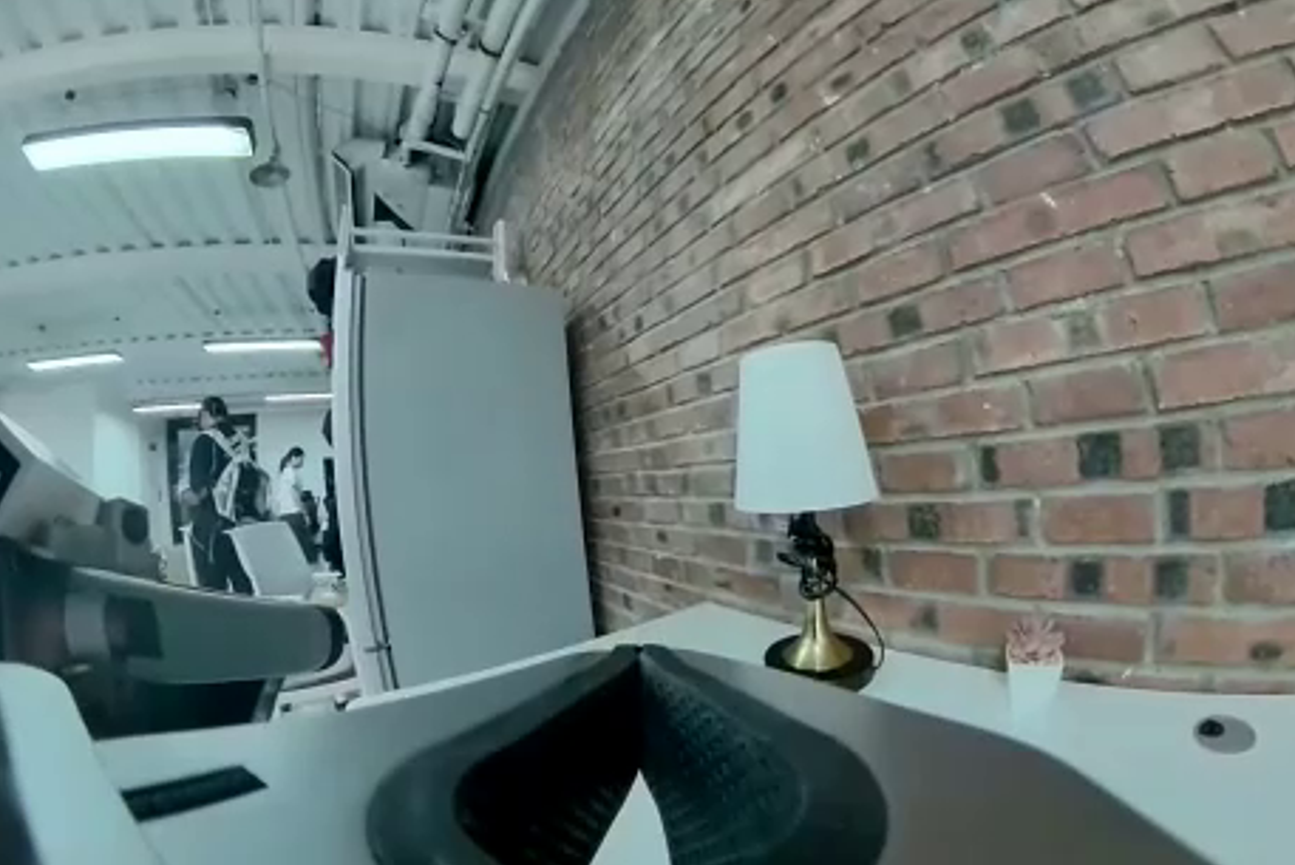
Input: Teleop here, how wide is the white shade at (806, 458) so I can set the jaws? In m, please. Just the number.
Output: 0.128
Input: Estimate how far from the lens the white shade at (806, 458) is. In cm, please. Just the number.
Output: 40.9
